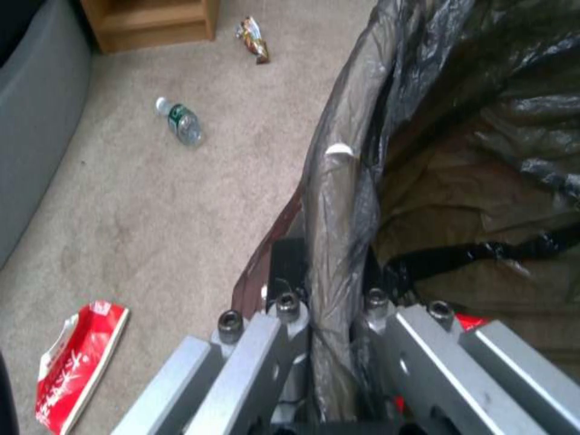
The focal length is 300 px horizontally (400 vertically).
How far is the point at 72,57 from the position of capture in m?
0.824

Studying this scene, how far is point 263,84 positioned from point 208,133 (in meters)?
0.206

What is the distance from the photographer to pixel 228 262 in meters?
0.582

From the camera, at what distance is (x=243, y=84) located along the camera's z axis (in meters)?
0.860

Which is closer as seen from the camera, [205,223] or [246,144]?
[205,223]

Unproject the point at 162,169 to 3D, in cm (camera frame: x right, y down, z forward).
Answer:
(-30.8, -9.4, 71.2)

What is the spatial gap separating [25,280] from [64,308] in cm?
11.5

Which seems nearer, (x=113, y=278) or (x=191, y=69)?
(x=113, y=278)

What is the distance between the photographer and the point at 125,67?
0.942 m

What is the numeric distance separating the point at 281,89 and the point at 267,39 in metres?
0.222

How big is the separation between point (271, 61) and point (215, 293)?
0.599 metres

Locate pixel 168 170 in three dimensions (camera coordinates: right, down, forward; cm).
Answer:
(-29.2, -9.2, 70.9)

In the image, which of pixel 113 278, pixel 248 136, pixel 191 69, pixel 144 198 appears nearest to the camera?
pixel 113 278

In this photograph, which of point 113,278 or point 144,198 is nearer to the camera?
point 113,278

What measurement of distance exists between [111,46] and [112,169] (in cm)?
46.6

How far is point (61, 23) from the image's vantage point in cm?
80.1

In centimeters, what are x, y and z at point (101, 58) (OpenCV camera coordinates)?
(-62.9, -40.9, 97.7)

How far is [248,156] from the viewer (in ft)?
2.355

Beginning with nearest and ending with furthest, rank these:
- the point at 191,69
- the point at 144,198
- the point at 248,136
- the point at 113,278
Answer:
the point at 113,278, the point at 144,198, the point at 248,136, the point at 191,69

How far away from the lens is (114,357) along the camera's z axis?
50.8cm

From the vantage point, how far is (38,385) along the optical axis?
0.447 meters

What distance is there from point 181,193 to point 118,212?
143 millimetres

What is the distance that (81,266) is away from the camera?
1.963 feet
